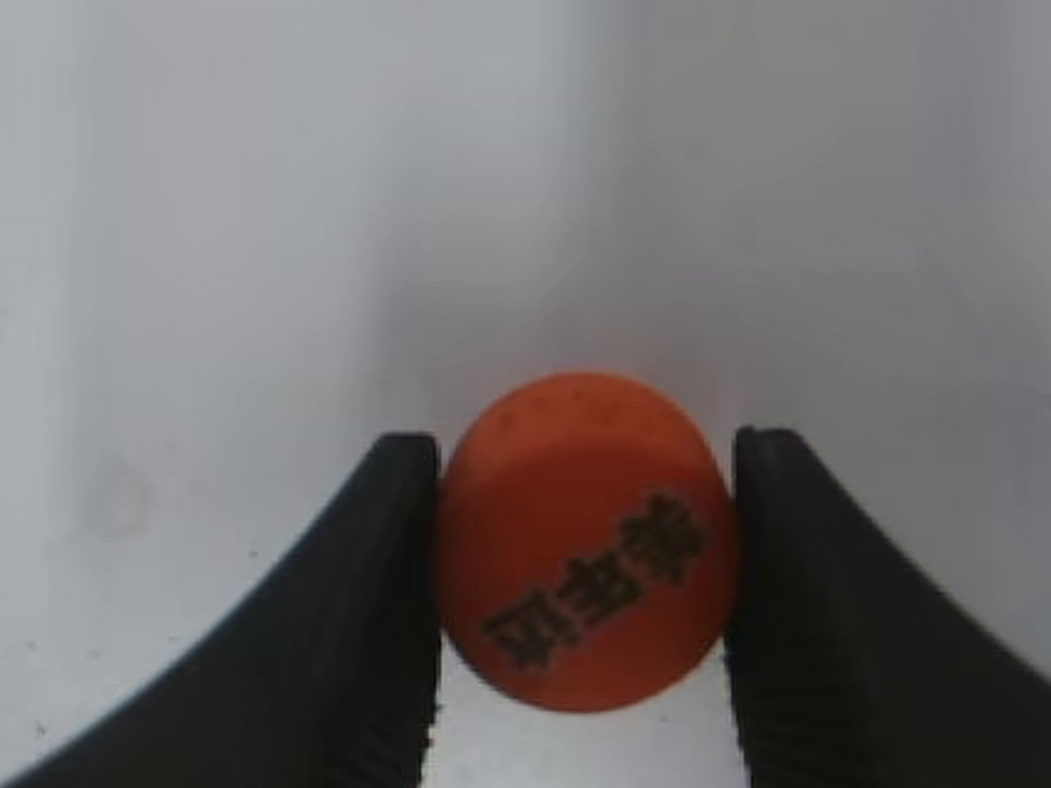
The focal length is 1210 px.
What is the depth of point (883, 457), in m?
0.13
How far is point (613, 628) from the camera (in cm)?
10.7
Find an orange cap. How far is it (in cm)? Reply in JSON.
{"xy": [588, 548], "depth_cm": 10.5}
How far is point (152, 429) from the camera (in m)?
0.14
